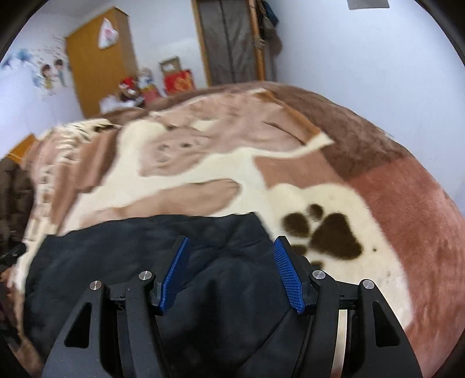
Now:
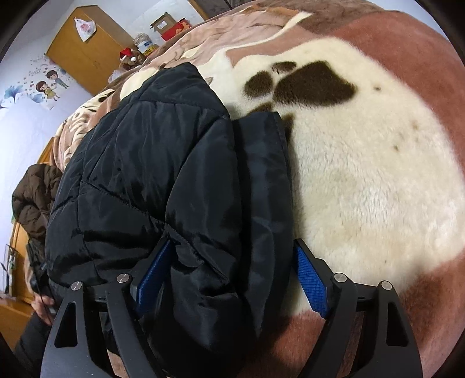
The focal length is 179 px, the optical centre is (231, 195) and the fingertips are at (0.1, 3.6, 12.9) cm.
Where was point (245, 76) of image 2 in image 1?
[282, 208]
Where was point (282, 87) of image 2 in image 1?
[317, 238]
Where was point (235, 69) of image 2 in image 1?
[271, 194]
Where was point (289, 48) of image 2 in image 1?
[314, 184]
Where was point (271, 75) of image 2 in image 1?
[306, 219]
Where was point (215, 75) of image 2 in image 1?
[244, 183]
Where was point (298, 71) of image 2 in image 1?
[326, 221]
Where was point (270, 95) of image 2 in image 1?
[306, 240]
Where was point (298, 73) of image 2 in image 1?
[326, 223]
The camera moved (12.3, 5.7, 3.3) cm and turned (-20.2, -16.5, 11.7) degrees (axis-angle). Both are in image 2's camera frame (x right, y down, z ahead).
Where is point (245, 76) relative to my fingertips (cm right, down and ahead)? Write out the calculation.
Match in image 1: (282, 208)
Lens distortion: significant, but it mostly cancels in the depth
With the camera's turn undone = (282, 208) rotated by (20.2, 16.5, -11.7) degrees = (344, 121)
Shift in x = 344 - 245 = 99 px
Pixels from centre = 344 - 231 = 113 px
Depth = (focal length * move right - pixels from centre * move ahead) / shift = (179 * 12.3 - 113 * 3.3) / 99 = (2201.7 - 372.9) / 99 = 1828.8 / 99 = 18.5 cm
Right of the camera ~ 1.7 cm
Down from the camera ~ -14.5 cm
From the fingertips = (right, down, depth) - fingertips = (1.7, -14.5, 18.5) - (0.1, 3.6, 12.9) = (1.6, -18.1, 5.6) cm
Would the fingertips close on that exact spot? no
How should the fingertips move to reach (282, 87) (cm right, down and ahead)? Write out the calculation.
Match in image 1: (317, 238)
Lens distortion: significant, but it mostly cancels in the depth
With the camera's turn undone = (317, 238) rotated by (20.2, 16.5, -11.7) degrees = (394, 148)
Shift in x = 394 - 282 = 112 px
Pixels from centre = 394 - 231 = 163 px
Depth = (focal length * move right - pixels from centre * move ahead) / shift = (179 * 12.3 - 163 * 3.3) / 112 = (2201.7 - 537.9) / 112 = 1663.8 / 112 = 14.9 cm
Right of the camera ~ 5.1 cm
Down from the camera ~ -10.7 cm
From the fingertips = (right, down, depth) - fingertips = (5.1, -10.7, 14.9) - (0.1, 3.6, 12.9) = (5.0, -14.3, 2.0) cm
Would the fingertips close on that exact spot? no
